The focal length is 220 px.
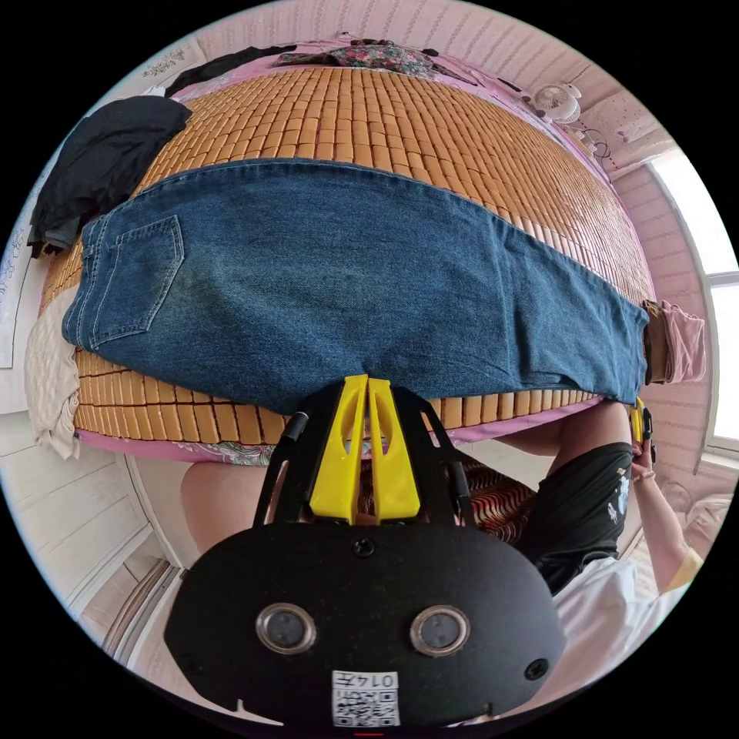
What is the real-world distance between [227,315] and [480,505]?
20.26 inches

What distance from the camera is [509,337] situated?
0.724 ft

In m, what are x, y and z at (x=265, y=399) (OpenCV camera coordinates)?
(-0.093, 0.019, 0.174)

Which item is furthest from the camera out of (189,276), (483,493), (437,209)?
(483,493)

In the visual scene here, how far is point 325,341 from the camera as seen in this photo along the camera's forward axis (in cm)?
17.8

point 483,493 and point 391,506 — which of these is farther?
point 483,493

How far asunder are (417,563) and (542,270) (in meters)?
0.364

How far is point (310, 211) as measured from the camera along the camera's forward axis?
16.7 cm

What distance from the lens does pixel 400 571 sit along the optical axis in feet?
0.131

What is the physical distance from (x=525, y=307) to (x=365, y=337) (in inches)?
8.11

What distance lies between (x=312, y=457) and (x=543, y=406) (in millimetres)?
304

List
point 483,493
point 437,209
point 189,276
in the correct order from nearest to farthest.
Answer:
point 189,276 < point 437,209 < point 483,493

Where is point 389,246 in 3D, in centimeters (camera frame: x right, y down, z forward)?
(1.6, -12.3, 18.4)

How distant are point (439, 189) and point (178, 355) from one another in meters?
0.328

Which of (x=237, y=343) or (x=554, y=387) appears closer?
(x=237, y=343)

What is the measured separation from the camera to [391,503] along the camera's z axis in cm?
6.3

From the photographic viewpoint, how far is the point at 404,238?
18.7cm

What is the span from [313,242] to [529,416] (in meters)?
0.337

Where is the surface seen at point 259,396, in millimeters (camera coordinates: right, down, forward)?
(-99, 16, 173)

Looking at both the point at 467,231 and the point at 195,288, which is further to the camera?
the point at 467,231

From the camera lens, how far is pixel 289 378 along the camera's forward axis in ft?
0.558

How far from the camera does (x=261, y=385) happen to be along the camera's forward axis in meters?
0.169

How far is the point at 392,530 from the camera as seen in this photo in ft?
0.162
